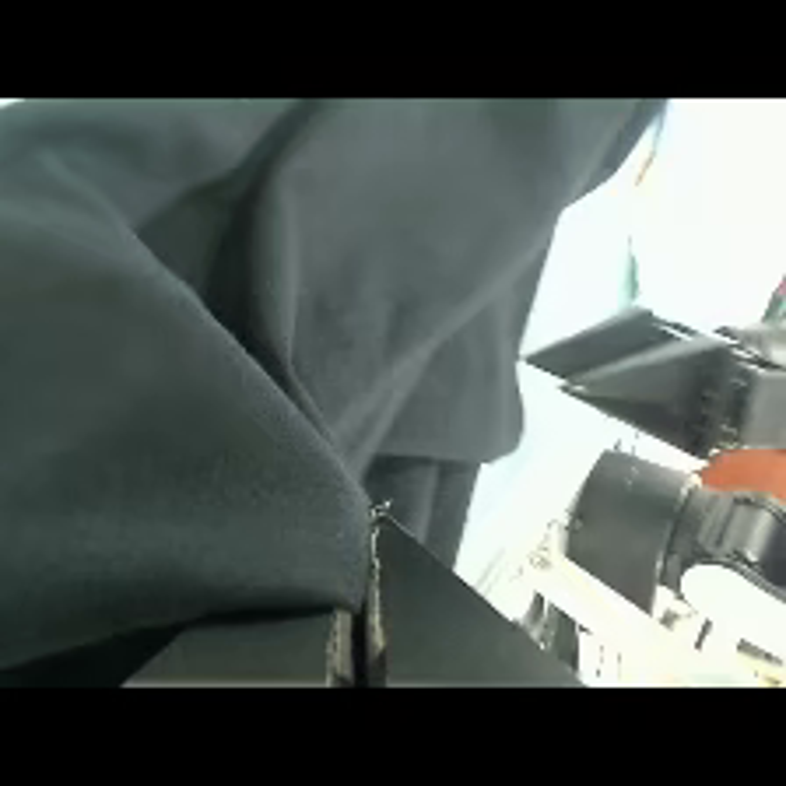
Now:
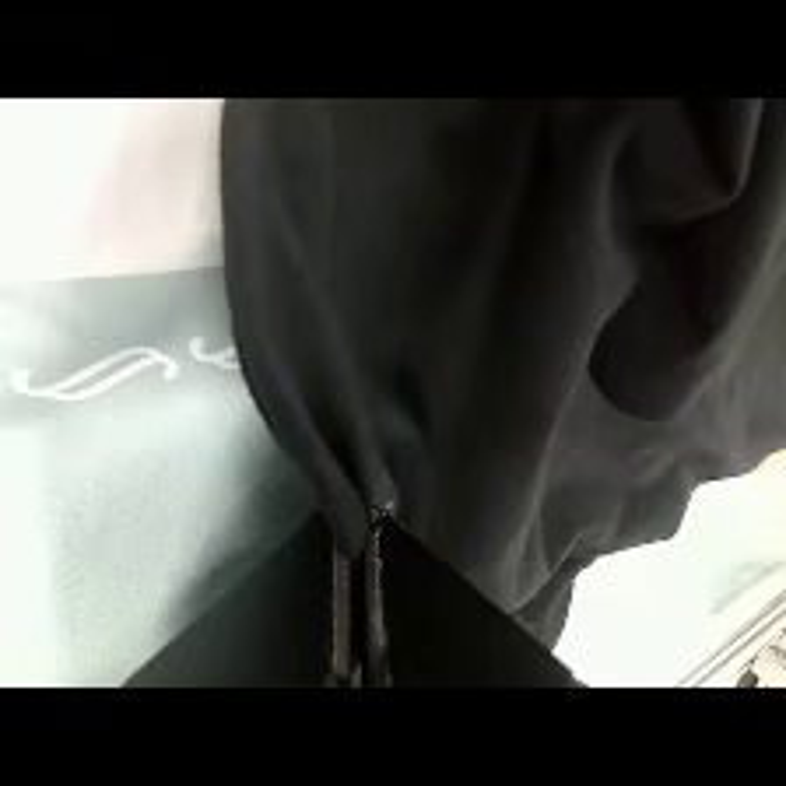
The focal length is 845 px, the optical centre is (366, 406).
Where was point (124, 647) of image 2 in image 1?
out of view
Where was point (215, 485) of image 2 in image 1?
out of view
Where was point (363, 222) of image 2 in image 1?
out of view
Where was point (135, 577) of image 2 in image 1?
out of view
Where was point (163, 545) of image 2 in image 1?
out of view
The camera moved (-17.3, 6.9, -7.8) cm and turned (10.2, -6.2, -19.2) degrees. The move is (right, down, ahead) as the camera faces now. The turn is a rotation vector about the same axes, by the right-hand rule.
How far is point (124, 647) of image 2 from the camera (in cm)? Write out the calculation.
In image 1: out of view, so can't triangulate
Estimated depth: about 19.2 cm
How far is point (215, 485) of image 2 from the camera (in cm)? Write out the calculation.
In image 1: out of view, so can't triangulate
Estimated depth: about 18.9 cm
